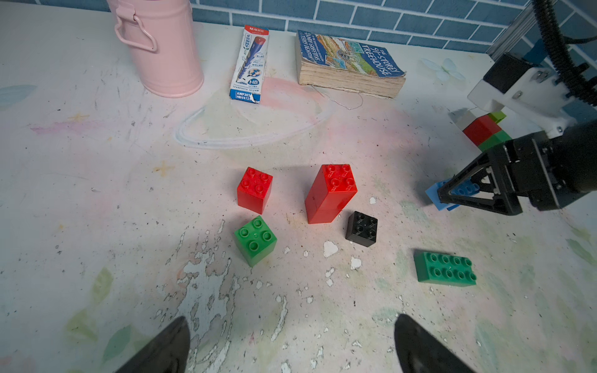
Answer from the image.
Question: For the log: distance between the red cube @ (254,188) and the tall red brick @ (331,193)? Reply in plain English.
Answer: About 8.7 centimeters.

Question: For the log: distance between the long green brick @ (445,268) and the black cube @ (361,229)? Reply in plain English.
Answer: About 11.4 centimeters.

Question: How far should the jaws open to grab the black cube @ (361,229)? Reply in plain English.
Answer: Probably around 3.6 centimeters.

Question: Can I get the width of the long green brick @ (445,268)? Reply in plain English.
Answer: About 3.5 centimeters.

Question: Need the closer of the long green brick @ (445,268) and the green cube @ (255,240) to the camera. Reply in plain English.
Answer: The green cube is closest.

